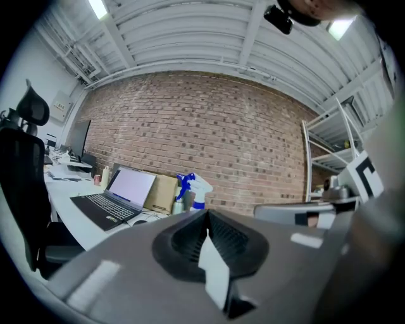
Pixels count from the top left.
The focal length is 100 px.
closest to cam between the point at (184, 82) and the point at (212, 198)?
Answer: the point at (212, 198)
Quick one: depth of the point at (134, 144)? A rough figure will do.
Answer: approximately 87 cm
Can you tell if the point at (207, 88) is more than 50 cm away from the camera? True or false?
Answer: true
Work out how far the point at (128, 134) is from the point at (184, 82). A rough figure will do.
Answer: approximately 95 cm
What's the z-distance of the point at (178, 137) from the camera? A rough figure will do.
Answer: approximately 88 cm
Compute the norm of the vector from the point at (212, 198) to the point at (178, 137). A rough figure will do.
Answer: approximately 64 cm
